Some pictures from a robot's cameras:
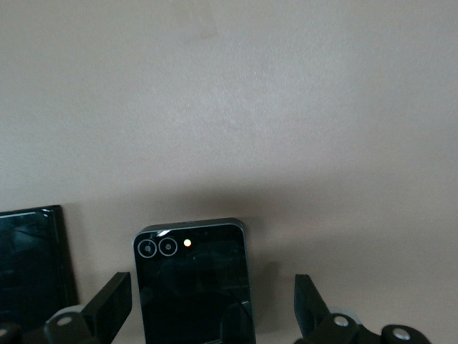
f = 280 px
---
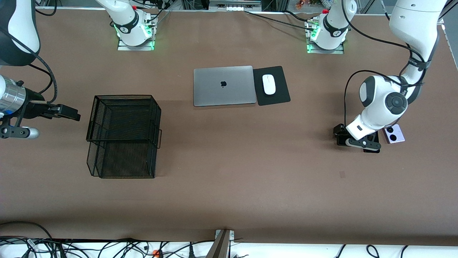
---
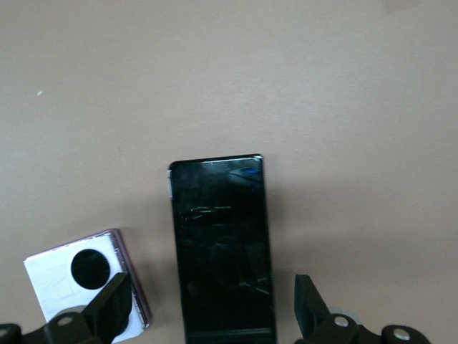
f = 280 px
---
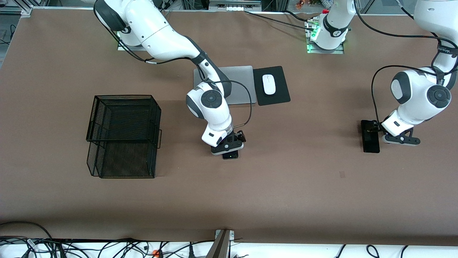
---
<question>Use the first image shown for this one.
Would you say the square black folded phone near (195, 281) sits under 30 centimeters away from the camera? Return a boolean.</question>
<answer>true</answer>
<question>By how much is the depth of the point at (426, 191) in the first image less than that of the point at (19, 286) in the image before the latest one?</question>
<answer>4.8 centimeters</answer>
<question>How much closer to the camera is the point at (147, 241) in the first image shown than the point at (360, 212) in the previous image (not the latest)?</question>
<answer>4.0 centimeters</answer>
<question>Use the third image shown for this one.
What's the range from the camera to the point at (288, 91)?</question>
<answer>20.6 centimeters</answer>
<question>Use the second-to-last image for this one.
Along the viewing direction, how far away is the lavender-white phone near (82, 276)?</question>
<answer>21.1 centimeters</answer>
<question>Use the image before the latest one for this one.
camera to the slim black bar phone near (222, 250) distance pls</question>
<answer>20.6 centimeters</answer>
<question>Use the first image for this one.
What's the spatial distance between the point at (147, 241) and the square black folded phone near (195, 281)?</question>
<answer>3.8 centimeters</answer>
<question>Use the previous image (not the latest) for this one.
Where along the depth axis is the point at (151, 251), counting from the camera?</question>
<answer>22.3 centimeters</answer>
